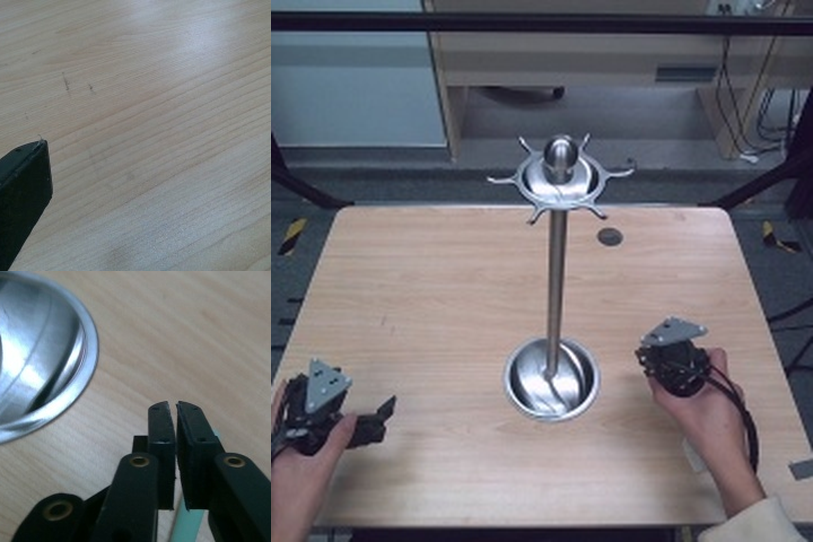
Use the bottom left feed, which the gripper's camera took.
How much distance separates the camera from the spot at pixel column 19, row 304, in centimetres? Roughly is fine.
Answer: That's 18 cm.
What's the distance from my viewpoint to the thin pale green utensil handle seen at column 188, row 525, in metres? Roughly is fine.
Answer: Maybe 0.13 m.
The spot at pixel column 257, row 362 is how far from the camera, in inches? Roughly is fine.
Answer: About 8 in from the camera.
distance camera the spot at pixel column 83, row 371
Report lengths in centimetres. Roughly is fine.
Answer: I'd say 17 cm.
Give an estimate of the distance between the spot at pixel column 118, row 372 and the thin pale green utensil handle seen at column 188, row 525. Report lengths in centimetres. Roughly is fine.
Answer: Approximately 11 cm.
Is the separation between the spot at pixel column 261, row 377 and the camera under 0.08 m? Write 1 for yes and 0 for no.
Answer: 0
